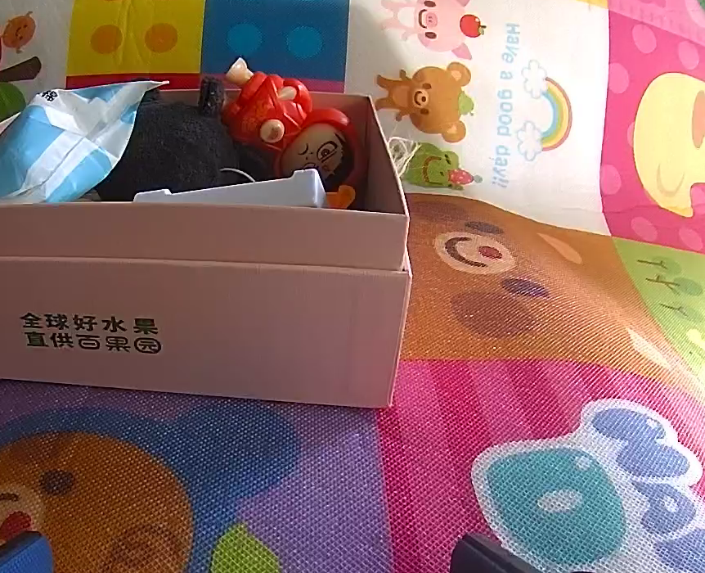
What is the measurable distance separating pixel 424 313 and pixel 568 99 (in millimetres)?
267

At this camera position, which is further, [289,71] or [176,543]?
[289,71]

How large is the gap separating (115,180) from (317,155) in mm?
102

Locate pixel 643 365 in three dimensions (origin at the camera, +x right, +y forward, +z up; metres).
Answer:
(0.130, 0.249, -0.029)

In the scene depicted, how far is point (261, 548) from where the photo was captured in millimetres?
148

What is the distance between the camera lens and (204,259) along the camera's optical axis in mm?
176

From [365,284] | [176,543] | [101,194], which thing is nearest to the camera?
[176,543]

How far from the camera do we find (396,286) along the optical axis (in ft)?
0.59

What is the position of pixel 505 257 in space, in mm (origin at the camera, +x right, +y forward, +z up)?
(81, 317, 17)

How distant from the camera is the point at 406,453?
18.5cm

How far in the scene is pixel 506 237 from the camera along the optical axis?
347 millimetres

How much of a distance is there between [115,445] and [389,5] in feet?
1.18

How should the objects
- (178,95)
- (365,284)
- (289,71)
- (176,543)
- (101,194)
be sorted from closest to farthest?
(176,543) < (365,284) < (101,194) < (178,95) < (289,71)

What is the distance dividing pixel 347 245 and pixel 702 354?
0.897 feet

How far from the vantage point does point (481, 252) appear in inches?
12.60

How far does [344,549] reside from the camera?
150mm

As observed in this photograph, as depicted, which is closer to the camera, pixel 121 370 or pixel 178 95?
pixel 121 370

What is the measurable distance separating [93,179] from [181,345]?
0.09 m

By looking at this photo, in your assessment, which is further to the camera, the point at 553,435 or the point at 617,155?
the point at 617,155

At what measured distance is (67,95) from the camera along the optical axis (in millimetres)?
253

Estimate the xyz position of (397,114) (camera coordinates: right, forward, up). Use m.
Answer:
(0.035, 0.424, 0.123)

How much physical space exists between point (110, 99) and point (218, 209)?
5.27 inches

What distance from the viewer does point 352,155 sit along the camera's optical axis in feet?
1.04
